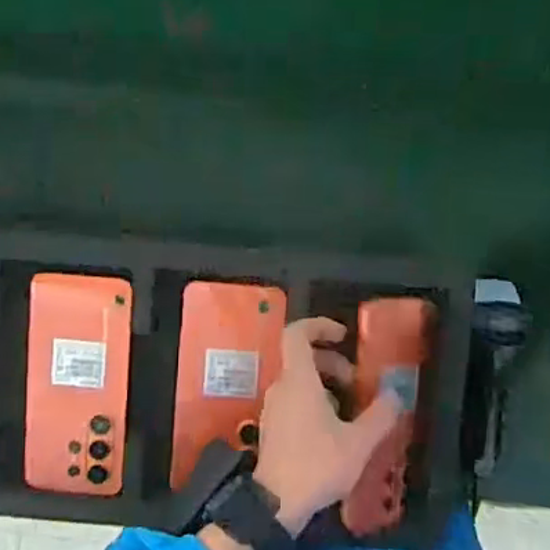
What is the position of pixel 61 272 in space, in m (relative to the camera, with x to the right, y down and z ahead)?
(-0.160, -0.002, 0.575)

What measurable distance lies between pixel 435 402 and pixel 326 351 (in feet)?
0.328

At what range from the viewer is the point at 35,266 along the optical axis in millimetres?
571

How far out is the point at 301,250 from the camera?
1.868 ft

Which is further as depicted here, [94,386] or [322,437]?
[94,386]

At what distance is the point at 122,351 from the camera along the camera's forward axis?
1.909ft

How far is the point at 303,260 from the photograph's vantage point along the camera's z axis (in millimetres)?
571

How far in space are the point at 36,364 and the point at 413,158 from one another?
1.044 feet

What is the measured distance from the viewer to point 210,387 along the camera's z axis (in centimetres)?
58.2

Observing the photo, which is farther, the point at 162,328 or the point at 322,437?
the point at 162,328

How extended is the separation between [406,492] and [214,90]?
319 millimetres

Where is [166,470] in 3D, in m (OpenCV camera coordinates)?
(-0.083, 0.149, 0.583)

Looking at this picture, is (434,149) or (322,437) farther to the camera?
(434,149)

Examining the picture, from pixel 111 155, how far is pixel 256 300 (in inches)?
5.81

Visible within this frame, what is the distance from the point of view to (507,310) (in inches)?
26.48

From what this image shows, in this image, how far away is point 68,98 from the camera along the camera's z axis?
535 millimetres

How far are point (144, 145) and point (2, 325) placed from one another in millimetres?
173

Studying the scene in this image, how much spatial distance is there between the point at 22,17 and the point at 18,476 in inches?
13.21

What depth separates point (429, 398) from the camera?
58.8 cm

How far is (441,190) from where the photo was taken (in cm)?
57.4

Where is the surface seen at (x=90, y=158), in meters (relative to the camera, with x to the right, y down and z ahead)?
(-0.131, -0.083, 0.552)
